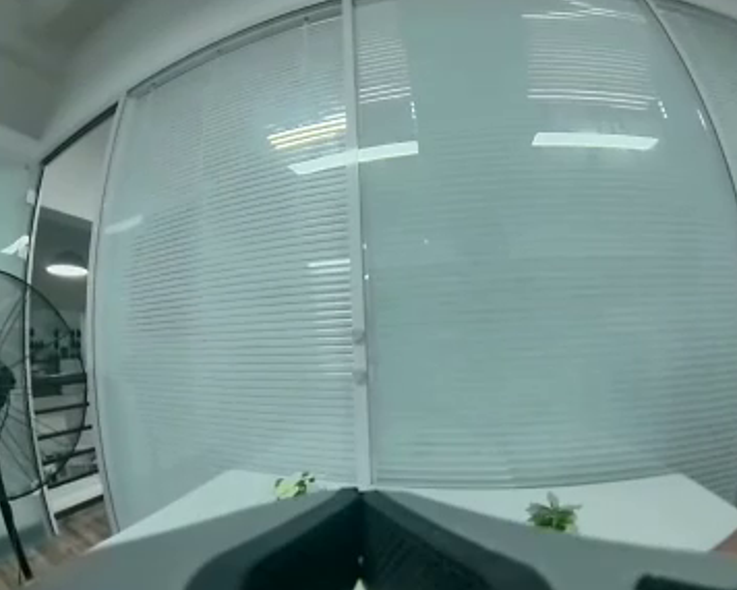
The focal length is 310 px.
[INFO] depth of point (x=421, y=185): 31 inches
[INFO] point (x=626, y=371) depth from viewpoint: 24 inches
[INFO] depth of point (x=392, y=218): 31 inches
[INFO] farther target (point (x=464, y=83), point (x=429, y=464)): point (x=464, y=83)
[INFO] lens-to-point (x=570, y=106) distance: 28 inches
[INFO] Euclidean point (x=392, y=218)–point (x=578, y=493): 32 inches
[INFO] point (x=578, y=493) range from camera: 22 inches
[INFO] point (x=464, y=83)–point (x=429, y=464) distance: 40 inches
